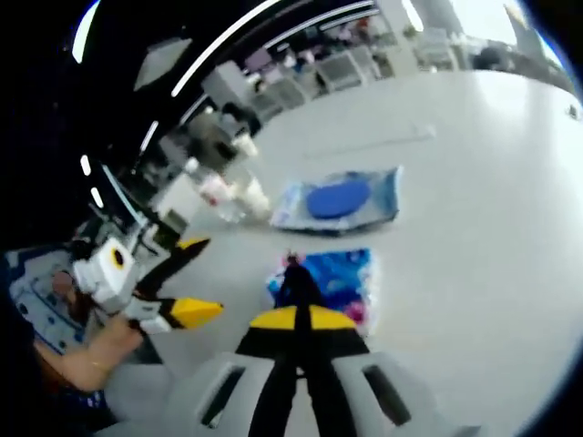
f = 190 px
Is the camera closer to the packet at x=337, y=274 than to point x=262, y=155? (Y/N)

Y

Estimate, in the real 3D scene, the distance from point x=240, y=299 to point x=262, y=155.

50.8 cm

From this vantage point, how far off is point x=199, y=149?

474.6 cm

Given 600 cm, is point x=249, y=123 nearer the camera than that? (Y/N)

Y

